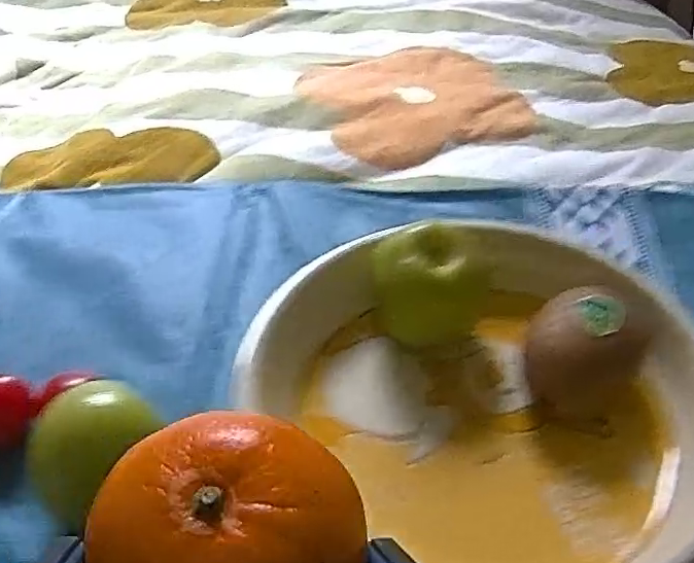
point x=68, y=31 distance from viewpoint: 1148 millimeters
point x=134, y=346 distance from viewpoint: 356 millimeters
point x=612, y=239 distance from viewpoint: 419 millimeters
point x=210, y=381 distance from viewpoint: 338 millimeters
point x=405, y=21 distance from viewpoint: 1096 millimeters
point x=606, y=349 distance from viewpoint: 301 millimeters
